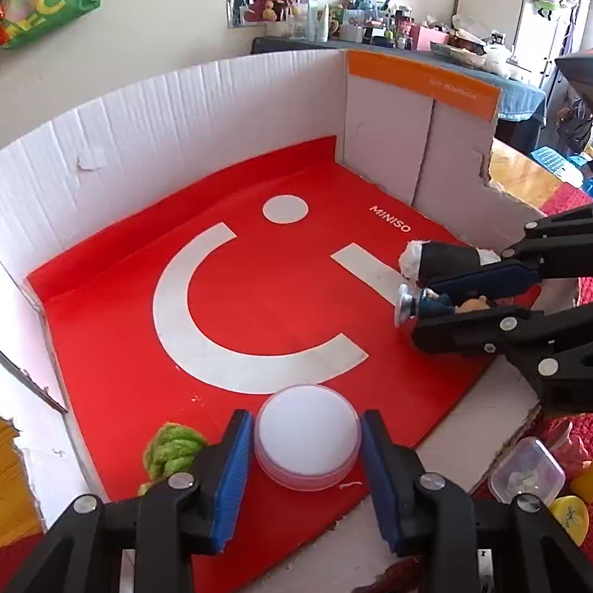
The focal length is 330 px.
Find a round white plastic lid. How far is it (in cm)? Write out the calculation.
Pixel: (306, 434)
Endpoints: (307, 385), (307, 491)
Apparent size = 491 - 385 = 106 px
Actual size ~ 3.9 cm
Depth = focal length * actual size / apparent size = 330 * 3.9 / 106 = 12.1 cm
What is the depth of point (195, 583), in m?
0.09
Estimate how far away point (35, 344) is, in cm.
13.7
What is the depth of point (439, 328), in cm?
13.4
